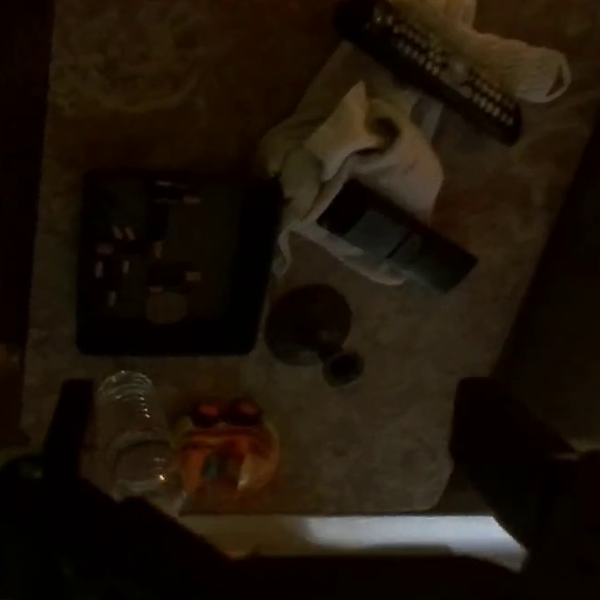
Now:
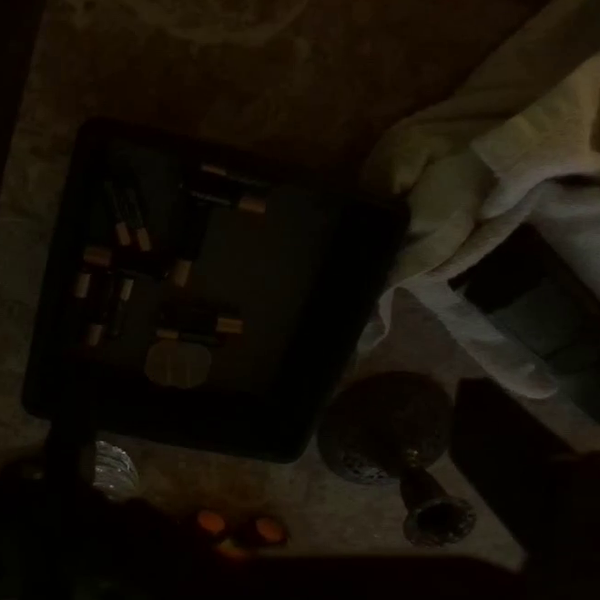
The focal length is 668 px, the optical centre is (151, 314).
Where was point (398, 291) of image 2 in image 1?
[290, 233]
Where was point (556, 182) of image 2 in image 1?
[356, 154]
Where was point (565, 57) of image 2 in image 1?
[349, 81]
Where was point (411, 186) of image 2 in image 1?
[278, 171]
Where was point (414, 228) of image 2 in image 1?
[286, 195]
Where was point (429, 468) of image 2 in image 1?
[341, 345]
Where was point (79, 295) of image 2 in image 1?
[98, 275]
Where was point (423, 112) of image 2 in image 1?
[278, 126]
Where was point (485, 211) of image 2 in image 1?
[323, 177]
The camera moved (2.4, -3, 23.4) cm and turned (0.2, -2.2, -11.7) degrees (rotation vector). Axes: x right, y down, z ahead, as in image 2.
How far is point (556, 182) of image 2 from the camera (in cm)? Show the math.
Match in image 1: (356, 154)
Lens distortion: small
Corrected for the turn = (356, 154) rotated by (-0.2, 2.2, 11.7) degrees = (413, 202)
Disparity in x = 413 - 556 = -143 px
Pixels from centre = 413 - 151 = 262 px
Depth = (focal length × move right - pixels from centre × move ahead) / disparity = (668 × 2.4 - 262 × 23.4) / (-143) = (1603.2 - 6130.8) / (-143) = -4527.6 / (-143) = 31.7 cm
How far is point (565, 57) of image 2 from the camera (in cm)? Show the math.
Match in image 1: (349, 81)
Lens distortion: small
Corrected for the turn = (349, 81) rotated by (-0.2, 2.2, 11.7) degrees = (421, 129)
Disparity in x = 421 - 565 = -144 px
Pixels from centre = 421 - 151 = 270 px
Depth = (focal length × move right - pixels from centre × move ahead) / disparity = (668 × 2.4 - 270 × 23.4) / (-144) = (1603.2 - 6318) / (-144) = -4714.8 / (-144) = 32.7 cm
